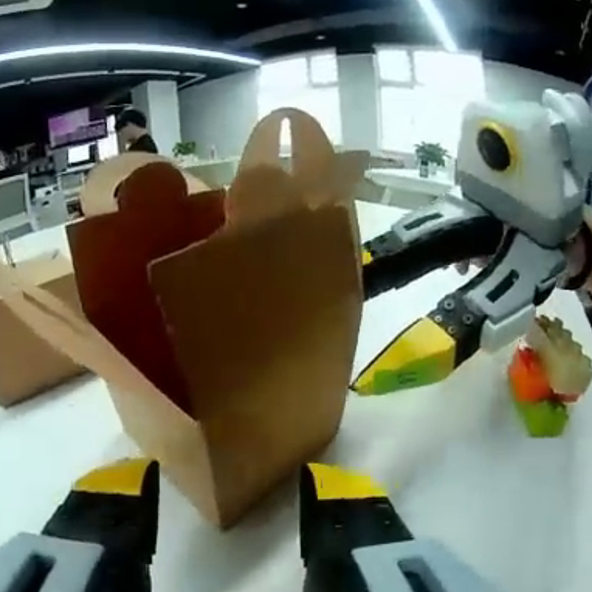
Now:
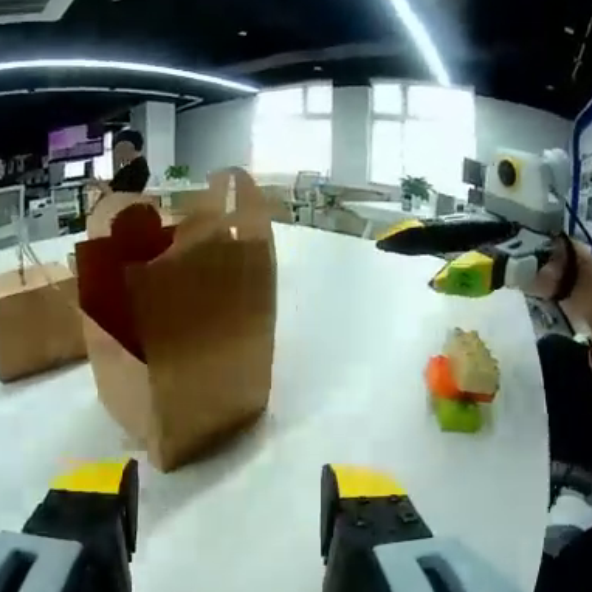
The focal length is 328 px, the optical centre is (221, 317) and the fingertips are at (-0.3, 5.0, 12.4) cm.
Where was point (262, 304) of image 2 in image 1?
[342, 289]
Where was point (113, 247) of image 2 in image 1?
[124, 226]
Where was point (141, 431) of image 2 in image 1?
[183, 479]
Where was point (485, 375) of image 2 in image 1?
[583, 374]
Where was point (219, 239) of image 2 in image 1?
[276, 207]
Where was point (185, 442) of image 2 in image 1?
[245, 489]
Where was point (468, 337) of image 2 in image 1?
[554, 326]
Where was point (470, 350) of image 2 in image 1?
[559, 343]
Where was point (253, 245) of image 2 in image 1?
[326, 213]
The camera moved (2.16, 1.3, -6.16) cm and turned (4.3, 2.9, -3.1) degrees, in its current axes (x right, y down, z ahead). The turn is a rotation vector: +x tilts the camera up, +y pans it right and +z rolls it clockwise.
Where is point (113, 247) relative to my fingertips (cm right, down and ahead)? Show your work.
Match in image 1: (124, 226)
Lens distortion: small
Without the rotation = (124, 226) rotated by (-4.3, -2.9, 3.1) degrees = (112, 245)
Disparity in y = 245 - 247 = -2 px, too small to triangulate
Depth by eye ≈ 20.7 cm
Right of the camera ≈ -7.2 cm
Down from the camera ≈ -4.7 cm
From the fingertips = (right, down, depth) - fingertips = (-7.2, -4.7, 20.7) - (-0.3, 5.0, 12.4) = (-6.9, -9.7, 8.3) cm
Would closing now pinch that exact spot? no
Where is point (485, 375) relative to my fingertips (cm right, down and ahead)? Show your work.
Match in image 1: (583, 374)
Lens distortion: too large to triangulate
Depth by eye ≈ 17.9 cm
Right of the camera ≈ 19.3 cm
Down from the camera ≈ 4.3 cm
From the fingertips = (right, down, depth) - fingertips = (19.3, 4.3, 17.9) - (-0.3, 5.0, 12.4) = (19.6, -0.7, 5.5) cm
Would closing now pinch that exact spot? no
